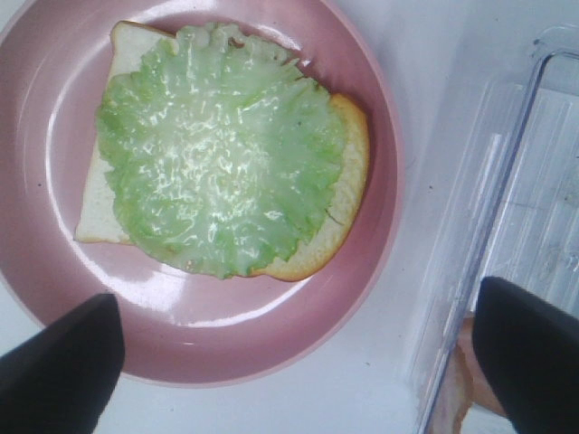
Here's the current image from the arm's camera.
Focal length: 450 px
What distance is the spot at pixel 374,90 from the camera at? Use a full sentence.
From the viewpoint of this photo, the spot at pixel 374,90 is 8 inches away.
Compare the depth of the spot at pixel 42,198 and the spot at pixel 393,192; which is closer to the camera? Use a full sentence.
Between the spot at pixel 42,198 and the spot at pixel 393,192, the one closer to the camera is the spot at pixel 393,192.
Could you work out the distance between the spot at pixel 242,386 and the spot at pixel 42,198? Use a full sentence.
The 3D distance between the spot at pixel 242,386 and the spot at pixel 42,198 comes to 6 inches.
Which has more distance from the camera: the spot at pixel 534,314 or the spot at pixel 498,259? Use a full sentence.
Of the spot at pixel 498,259 and the spot at pixel 534,314, the one farther from the camera is the spot at pixel 498,259.
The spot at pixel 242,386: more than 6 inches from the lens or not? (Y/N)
Y
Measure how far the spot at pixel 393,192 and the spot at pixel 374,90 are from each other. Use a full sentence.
As the crow flies, the spot at pixel 393,192 to the spot at pixel 374,90 is 2 inches.
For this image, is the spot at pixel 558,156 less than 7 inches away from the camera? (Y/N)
N
